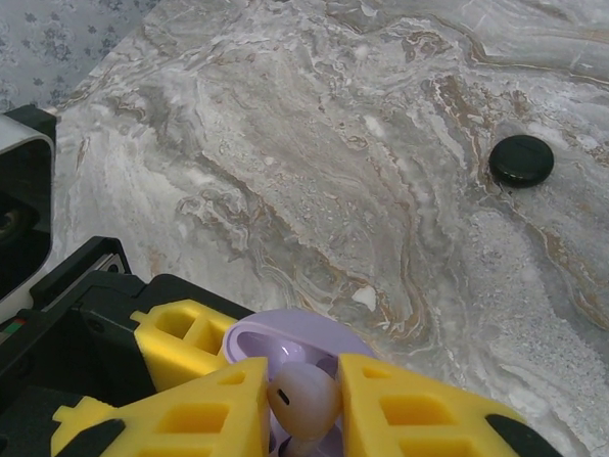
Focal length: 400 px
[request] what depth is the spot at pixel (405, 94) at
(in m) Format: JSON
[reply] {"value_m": 0.417}
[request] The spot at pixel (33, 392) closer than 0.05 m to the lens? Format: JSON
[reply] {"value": false}
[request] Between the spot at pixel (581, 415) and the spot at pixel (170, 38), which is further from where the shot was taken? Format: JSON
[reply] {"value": "spot at pixel (170, 38)"}
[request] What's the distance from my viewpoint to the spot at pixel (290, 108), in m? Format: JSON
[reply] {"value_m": 0.448}
